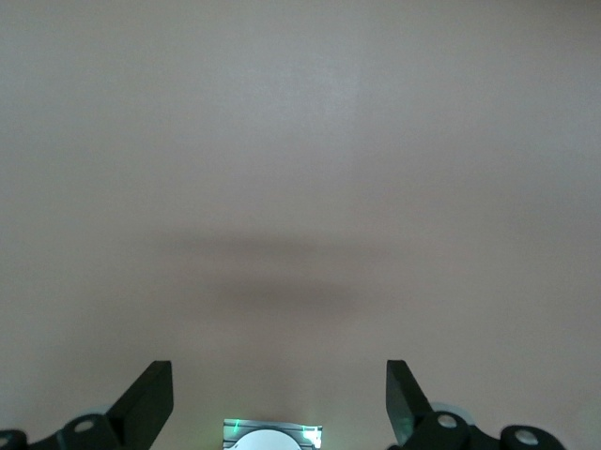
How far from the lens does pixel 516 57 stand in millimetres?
571

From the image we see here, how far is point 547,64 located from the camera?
0.57 meters

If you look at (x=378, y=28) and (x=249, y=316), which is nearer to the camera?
(x=378, y=28)

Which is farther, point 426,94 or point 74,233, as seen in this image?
point 74,233

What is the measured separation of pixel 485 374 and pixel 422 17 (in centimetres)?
65.1

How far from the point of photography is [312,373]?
696 millimetres

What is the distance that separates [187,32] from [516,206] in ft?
2.00

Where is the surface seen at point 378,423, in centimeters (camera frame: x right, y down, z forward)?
(15.2, 39.1, 72.6)

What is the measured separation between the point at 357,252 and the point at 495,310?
11.27 inches

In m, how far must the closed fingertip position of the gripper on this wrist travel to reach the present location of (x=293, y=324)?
0.52

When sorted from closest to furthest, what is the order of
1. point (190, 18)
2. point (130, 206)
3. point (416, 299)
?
point (190, 18), point (130, 206), point (416, 299)

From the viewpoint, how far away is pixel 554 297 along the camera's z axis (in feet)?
2.19

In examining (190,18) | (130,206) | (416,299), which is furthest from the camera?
(416,299)

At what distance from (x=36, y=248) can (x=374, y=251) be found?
1.936ft

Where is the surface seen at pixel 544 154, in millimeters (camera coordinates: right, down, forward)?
(405, -126, 607)

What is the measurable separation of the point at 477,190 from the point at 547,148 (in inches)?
5.19

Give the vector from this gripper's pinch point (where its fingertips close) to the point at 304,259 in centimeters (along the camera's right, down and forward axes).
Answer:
(1.3, -0.9, 48.0)

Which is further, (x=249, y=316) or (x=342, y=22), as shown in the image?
(x=249, y=316)

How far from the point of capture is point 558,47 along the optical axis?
1.863 ft

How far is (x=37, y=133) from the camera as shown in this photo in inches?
22.94

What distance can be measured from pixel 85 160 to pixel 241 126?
0.26m

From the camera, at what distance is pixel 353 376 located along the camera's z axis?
27.53 inches

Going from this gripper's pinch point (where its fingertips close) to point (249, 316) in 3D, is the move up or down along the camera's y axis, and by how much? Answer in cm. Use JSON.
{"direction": "down", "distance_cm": 9.8}

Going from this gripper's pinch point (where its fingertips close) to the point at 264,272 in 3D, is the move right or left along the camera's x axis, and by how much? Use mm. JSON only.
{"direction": "left", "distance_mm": 59}

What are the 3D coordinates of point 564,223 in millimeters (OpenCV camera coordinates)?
(461, -10, 636)

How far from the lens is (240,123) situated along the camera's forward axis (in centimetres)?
58.6

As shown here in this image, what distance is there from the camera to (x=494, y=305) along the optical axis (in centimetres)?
67.0
